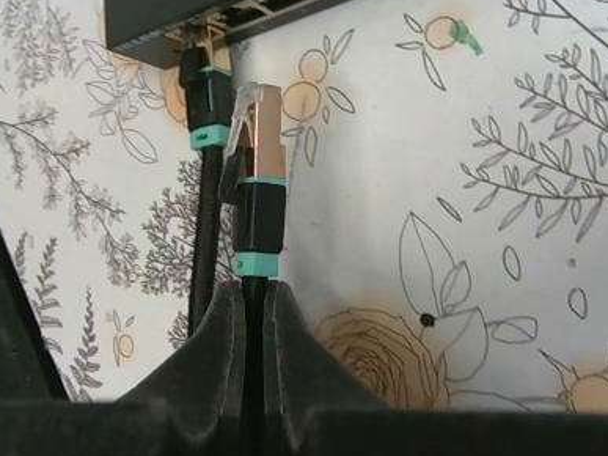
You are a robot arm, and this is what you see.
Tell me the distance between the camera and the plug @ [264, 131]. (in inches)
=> 5.3
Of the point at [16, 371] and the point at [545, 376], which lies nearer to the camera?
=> point at [545, 376]
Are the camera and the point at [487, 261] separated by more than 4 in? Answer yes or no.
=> Yes
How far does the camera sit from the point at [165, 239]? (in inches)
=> 7.8
